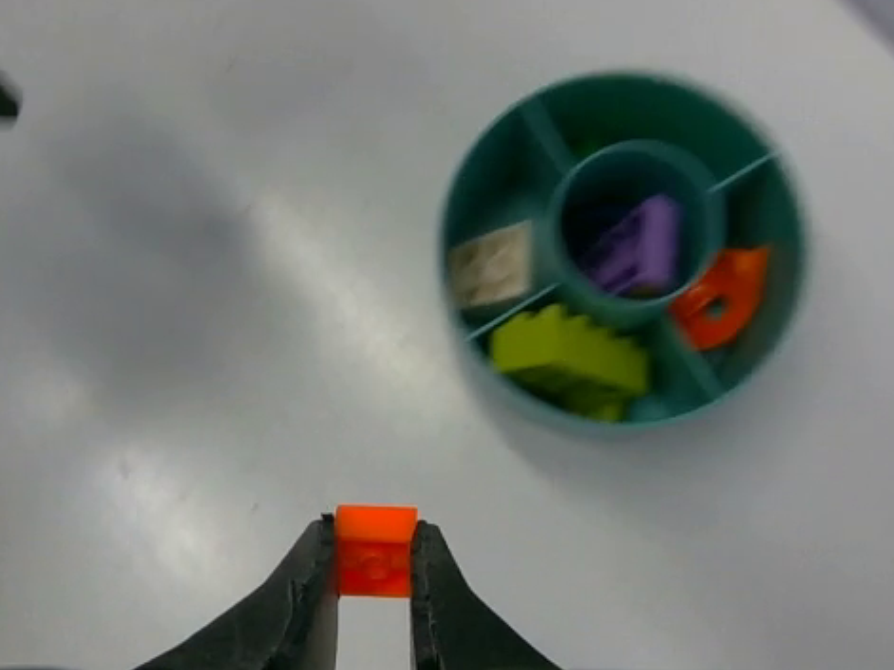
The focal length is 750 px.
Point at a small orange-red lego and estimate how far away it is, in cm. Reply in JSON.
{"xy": [374, 547], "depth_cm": 13.7}
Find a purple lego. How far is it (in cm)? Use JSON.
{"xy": [636, 243], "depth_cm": 28.7}
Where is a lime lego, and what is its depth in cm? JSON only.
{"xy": [572, 355], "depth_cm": 28.2}
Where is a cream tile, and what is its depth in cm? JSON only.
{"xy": [488, 264], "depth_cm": 32.8}
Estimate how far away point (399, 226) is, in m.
0.397
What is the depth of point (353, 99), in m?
0.403
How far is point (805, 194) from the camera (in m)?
0.384
